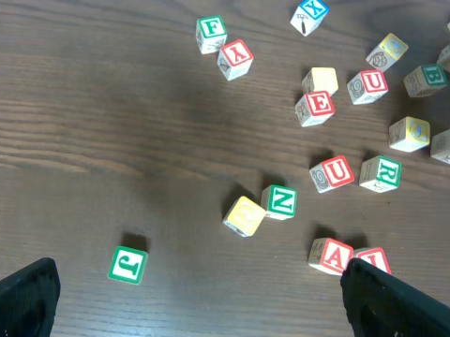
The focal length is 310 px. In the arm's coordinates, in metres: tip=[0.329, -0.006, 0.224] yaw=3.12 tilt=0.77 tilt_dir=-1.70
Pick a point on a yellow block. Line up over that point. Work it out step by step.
Yellow block: at (395, 47)
Going straight down, the gripper lands at: (171, 268)
Offset right in the image ≈ 0.270 m
Offset up in the image ≈ 0.269 m
Image right, in the arm's axes = (cos(yaw), sin(yaw)) = (cos(3.12), sin(3.12)) = (-1.000, 0.022)
Image up, in the arm's axes = (-sin(yaw), cos(yaw)) = (-0.022, -1.000)
Move = offset right * image right + offset up * image up = 0.270 * (-1.000, 0.022) + 0.269 * (-0.022, -1.000) = (-0.276, -0.263) m
Goal = tip + move = (0.329, -0.006) + (-0.276, -0.263) = (0.053, -0.269) m
Length of the move = sqrt((-0.276)^2 + (-0.263)^2) = 0.381 m
Lined up before moving (within 0.02 m)? 0.381 >= 0.02, so no
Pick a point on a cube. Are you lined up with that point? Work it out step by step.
Cube: at (409, 130)
Going straight down, the gripper lands at: (171, 268)
Offset right in the image ≈ 0.268 m
Offset up in the image ≈ 0.156 m
Image right, in the arm's axes = (cos(yaw), sin(yaw)) = (cos(3.12), sin(3.12)) = (-1.000, 0.022)
Image up, in the arm's axes = (-sin(yaw), cos(yaw)) = (-0.022, -1.000)
Move = offset right * image right + offset up * image up = 0.268 * (-1.000, 0.022) + 0.156 * (-0.022, -1.000) = (-0.271, -0.150) m
Goal = tip + move = (0.329, -0.006) + (-0.271, -0.150) = (0.058, -0.156) m
Length of the move = sqrt((-0.271)^2 + (-0.150)^2) = 0.310 m
Lined up (within 0.02 m)? 0.310 >= 0.02, so no
